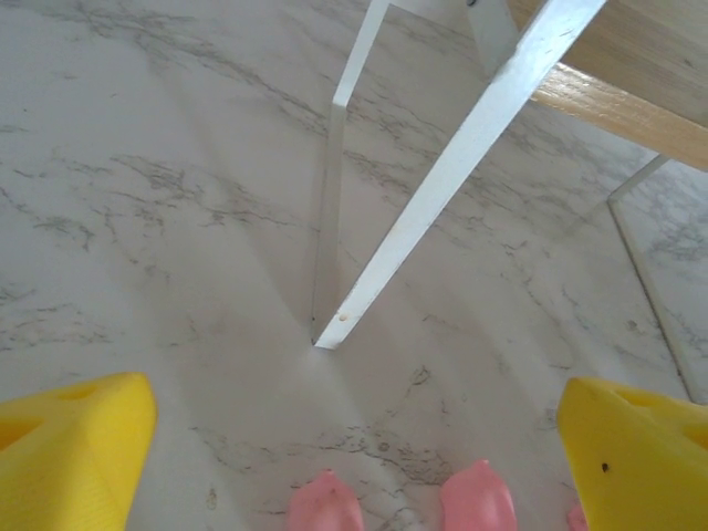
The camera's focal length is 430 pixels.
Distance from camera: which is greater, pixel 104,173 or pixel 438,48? Pixel 438,48.
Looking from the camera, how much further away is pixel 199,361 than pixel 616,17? About 4.6 centimeters.
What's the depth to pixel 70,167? About 22.1 centimeters.
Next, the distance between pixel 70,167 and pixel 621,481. About 25.7 centimeters.
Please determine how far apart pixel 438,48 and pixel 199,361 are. About 41.7 centimeters.
